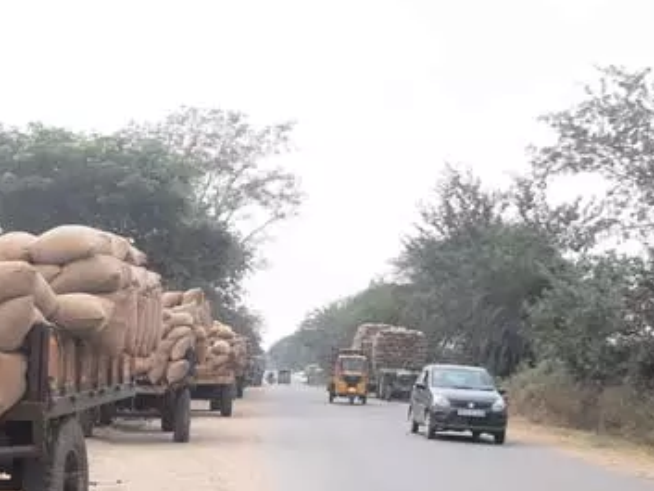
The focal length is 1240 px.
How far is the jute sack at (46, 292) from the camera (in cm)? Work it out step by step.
Edge pixels: (35, 271), (51, 319)
Real size ≈ 36.3 cm
Size in the image = √((51 - 35)² + (319 - 271)²) = 51 px
Distance = focal length × real size / size in the image = 1240 × 36.3 / 51 = 882.6 cm
